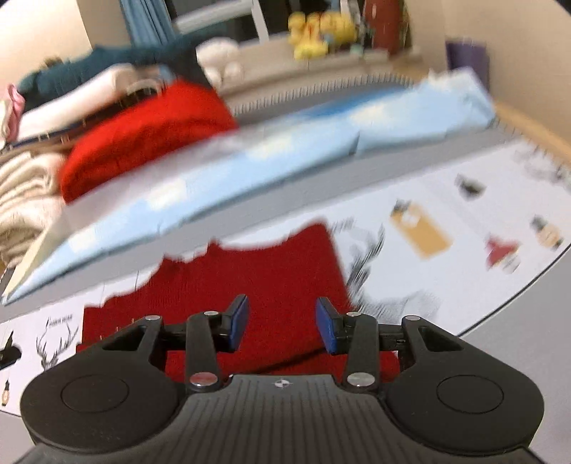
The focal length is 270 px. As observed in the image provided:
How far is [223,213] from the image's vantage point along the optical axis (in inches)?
21.90

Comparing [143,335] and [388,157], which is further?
[388,157]

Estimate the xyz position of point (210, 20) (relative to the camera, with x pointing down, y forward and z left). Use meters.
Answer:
(-1.560, 1.382, 0.523)

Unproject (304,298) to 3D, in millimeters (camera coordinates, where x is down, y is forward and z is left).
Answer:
(79, 346, -28)

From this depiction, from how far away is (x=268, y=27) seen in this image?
1.514m

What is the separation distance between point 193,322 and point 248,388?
4.2cm

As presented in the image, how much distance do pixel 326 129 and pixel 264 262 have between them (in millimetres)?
437

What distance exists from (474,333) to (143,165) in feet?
2.624

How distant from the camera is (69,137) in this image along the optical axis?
60.7 centimetres

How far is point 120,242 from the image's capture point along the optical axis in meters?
0.571

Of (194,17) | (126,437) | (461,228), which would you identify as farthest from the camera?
(194,17)

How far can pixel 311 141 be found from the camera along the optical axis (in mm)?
635

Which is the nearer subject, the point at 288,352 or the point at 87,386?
the point at 87,386

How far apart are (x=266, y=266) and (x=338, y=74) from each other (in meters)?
1.068

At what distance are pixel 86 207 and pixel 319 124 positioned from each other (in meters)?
0.716

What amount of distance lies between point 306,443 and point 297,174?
1.891 ft

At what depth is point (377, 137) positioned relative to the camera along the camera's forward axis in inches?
22.74

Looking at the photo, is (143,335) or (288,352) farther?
(288,352)

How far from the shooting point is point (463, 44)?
724mm

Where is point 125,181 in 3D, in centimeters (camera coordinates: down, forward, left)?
(-16.3, 64.4, 44.3)

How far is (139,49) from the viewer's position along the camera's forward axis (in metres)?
0.603

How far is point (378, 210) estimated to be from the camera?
447mm

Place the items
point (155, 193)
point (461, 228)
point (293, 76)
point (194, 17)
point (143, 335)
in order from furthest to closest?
point (194, 17) → point (293, 76) → point (155, 193) → point (461, 228) → point (143, 335)
